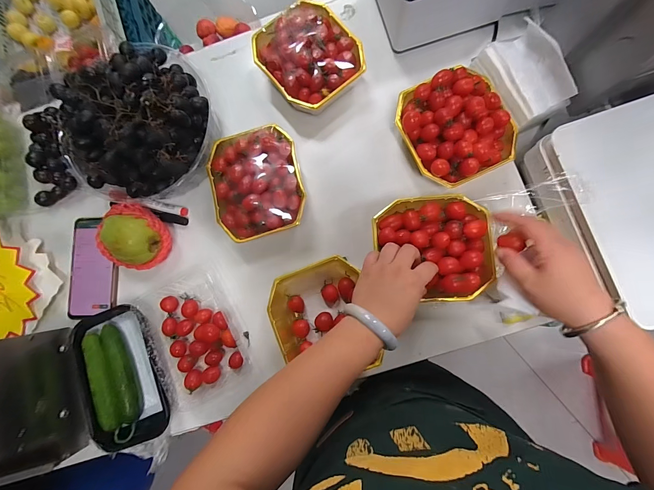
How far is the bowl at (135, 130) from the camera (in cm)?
44.3
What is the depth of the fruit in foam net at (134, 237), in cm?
45.0
